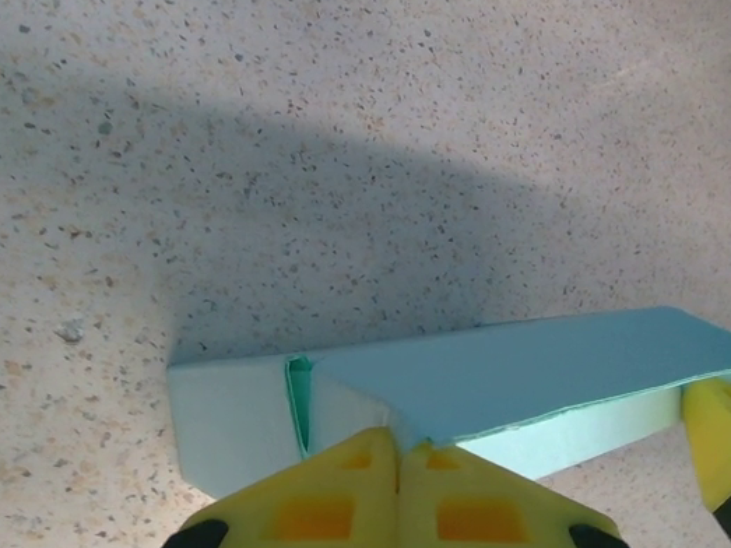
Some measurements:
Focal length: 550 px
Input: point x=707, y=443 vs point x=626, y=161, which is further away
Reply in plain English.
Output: Looking at point x=707, y=443 and point x=626, y=161, the one further back is point x=626, y=161.
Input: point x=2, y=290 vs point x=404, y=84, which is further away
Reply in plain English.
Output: Looking at point x=2, y=290 and point x=404, y=84, the one further back is point x=404, y=84.
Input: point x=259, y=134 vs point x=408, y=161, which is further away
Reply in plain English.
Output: Looking at point x=259, y=134 and point x=408, y=161, the one further back is point x=408, y=161.
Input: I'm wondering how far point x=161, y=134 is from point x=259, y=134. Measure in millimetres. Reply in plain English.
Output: Going straight from point x=259, y=134 to point x=161, y=134 covers 39 millimetres.
